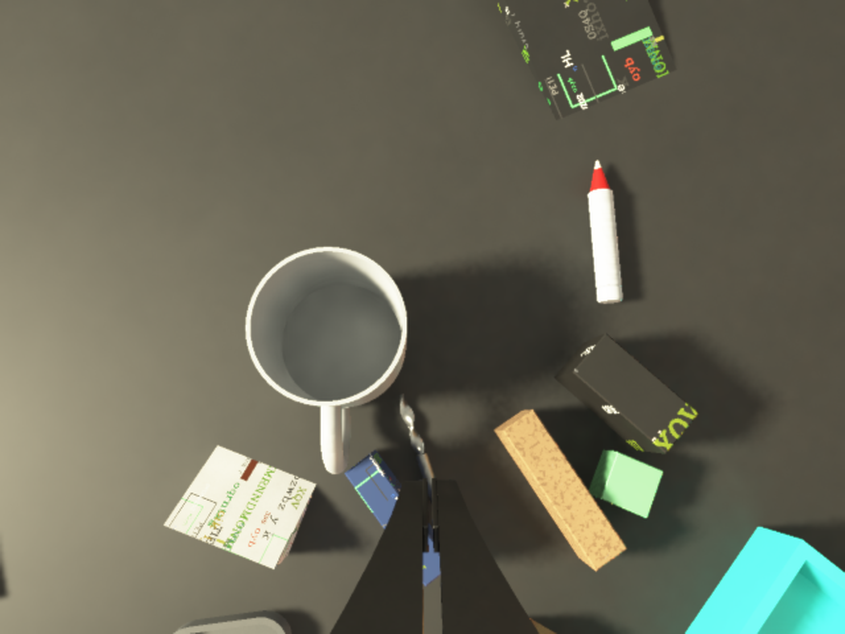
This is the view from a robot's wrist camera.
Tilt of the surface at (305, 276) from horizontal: 89°
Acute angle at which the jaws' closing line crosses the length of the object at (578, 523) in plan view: 58°
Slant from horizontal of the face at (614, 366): 0°
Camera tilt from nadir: 9°
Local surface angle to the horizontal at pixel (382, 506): 0°
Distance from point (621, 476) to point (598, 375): 57 mm
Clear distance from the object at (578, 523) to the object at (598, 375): 27 mm
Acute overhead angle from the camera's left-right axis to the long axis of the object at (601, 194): 88°
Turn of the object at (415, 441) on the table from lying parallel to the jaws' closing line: 72°
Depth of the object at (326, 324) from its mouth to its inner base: 71 mm
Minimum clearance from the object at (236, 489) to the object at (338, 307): 31 mm
